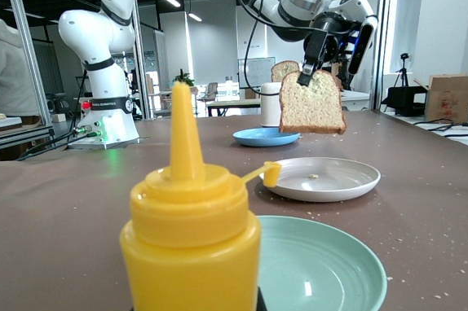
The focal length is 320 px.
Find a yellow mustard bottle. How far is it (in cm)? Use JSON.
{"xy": [190, 238], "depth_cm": 8.6}
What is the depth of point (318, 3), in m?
0.585
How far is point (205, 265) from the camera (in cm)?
8.7
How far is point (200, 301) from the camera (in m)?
0.092
